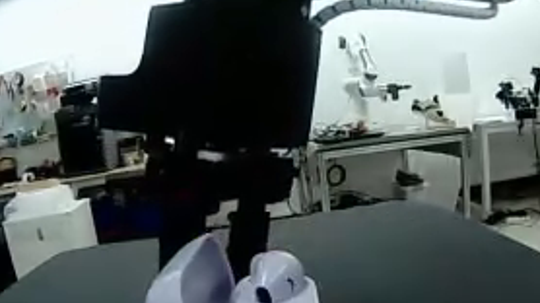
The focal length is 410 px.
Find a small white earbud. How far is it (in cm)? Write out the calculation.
Pixel: (276, 272)
Opposite edges: (249, 277), (303, 277)
Size in the image = 303 − 249 = 54 px
True size ≈ 1.4 cm
Distance = focal length × true size ÷ size in the image = 410 × 1.4 ÷ 54 = 10.6 cm
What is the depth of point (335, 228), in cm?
61.7
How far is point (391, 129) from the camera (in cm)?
242.9
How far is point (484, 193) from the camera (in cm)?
284.6
